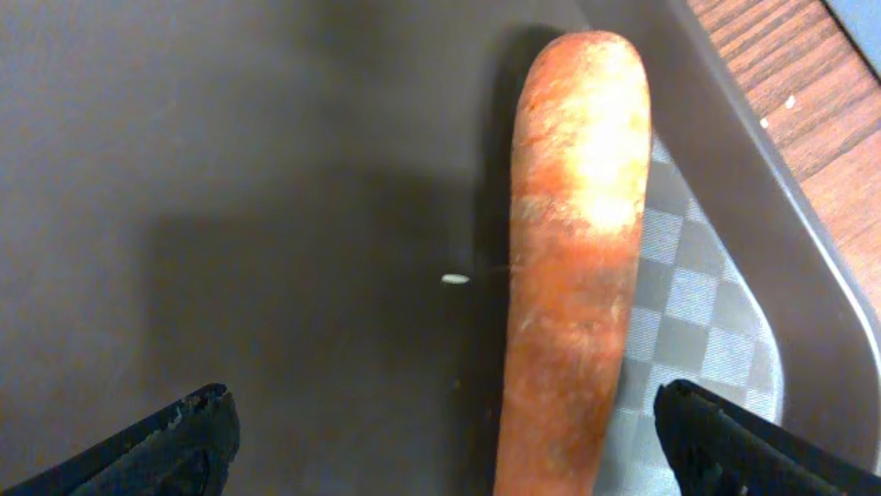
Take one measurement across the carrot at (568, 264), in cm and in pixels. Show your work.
Physical size ≈ 2.4 cm
Edge pixels: (511, 261), (636, 268)
Size in pixels = sqrt((636 - 511)^2 + (268 - 261)^2) = 125 px
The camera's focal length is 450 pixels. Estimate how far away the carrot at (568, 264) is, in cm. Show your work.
Distance from the camera = focal length * physical size / size in pixels = 450 * 2.4 / 125 = 8.6 cm
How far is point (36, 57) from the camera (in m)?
0.113
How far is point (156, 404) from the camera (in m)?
0.107
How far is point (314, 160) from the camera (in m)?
0.113
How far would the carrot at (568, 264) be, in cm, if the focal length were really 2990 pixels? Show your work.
Distance from the camera = focal length * physical size / size in pixels = 2990 * 2.4 / 125 = 57.4 cm
